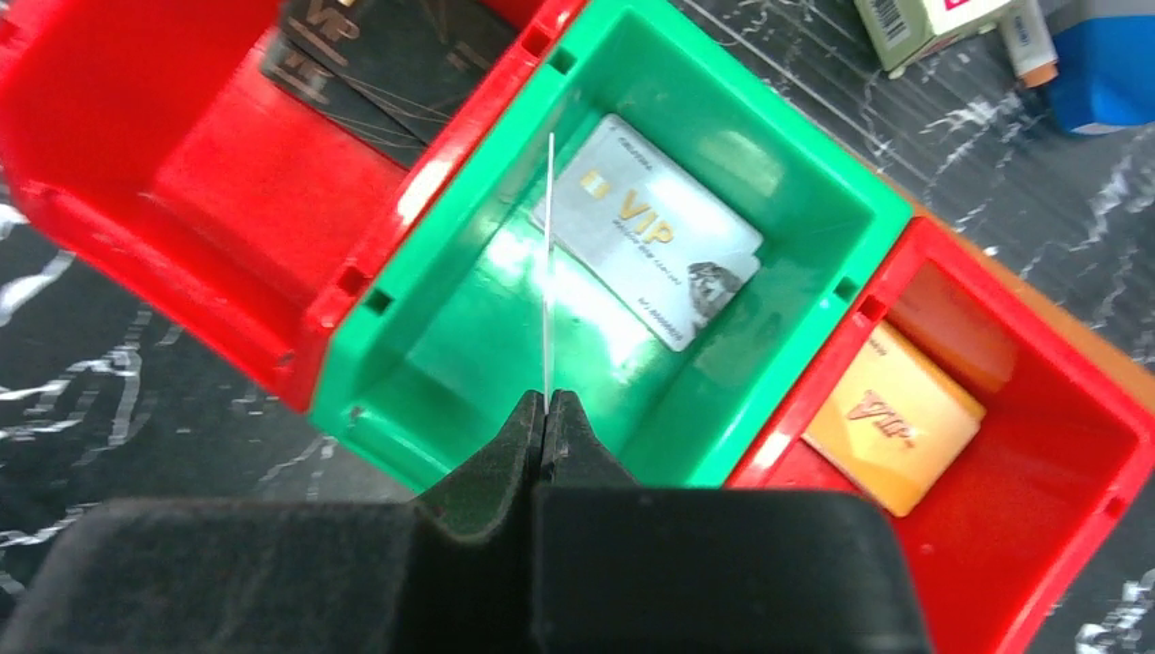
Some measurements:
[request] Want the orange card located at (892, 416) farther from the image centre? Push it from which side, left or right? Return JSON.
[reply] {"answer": "left"}
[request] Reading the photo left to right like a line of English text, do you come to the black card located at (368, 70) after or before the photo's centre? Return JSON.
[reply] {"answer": "before"}
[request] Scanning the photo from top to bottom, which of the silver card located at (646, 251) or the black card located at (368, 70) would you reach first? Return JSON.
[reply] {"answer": "the black card"}
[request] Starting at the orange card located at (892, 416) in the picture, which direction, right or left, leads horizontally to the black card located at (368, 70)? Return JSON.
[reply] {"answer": "left"}
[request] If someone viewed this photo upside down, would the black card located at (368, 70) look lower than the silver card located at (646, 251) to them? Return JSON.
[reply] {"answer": "yes"}
